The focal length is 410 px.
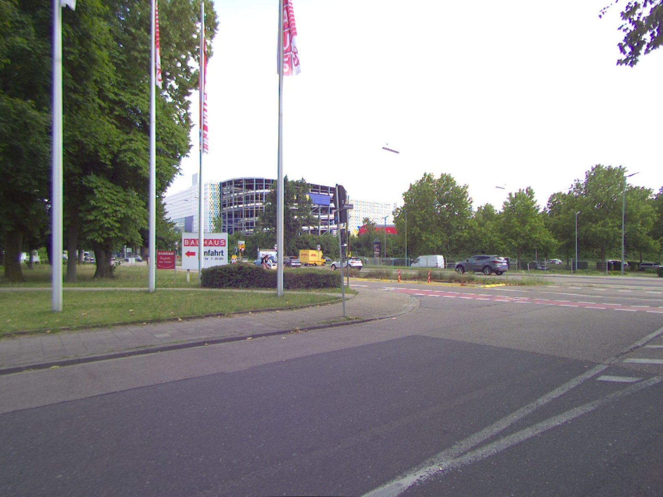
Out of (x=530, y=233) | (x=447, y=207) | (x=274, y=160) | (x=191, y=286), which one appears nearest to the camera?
(x=274, y=160)

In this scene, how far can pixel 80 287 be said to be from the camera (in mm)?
13428

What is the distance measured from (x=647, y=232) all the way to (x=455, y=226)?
114 ft

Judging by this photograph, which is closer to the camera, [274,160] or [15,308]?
[15,308]

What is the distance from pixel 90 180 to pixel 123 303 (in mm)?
9348

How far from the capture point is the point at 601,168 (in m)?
71.7

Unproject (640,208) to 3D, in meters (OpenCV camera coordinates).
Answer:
(49.58, -6.16, 68.46)

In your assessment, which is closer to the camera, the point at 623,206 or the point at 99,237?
the point at 99,237

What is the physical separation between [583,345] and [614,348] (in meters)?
0.40

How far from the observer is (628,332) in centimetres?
785

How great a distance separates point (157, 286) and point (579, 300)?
13.9 metres

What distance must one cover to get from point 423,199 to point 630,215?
34.1 metres

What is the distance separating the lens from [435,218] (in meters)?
73.2

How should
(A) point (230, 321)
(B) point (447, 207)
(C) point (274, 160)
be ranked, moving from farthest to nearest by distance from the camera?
(B) point (447, 207) > (C) point (274, 160) > (A) point (230, 321)

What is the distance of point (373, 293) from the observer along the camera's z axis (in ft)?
50.2

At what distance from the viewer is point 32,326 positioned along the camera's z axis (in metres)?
7.53

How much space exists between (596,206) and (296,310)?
75145mm

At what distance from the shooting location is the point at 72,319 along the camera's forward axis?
26.3 feet

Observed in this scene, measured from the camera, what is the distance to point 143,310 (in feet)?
29.6

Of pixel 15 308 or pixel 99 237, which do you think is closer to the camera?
pixel 15 308

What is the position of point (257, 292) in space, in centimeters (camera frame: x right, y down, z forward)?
(-238, 137, 1307)

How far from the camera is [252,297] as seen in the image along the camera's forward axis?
469 inches

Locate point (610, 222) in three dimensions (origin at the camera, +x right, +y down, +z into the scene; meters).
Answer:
(45.77, -4.05, 69.55)
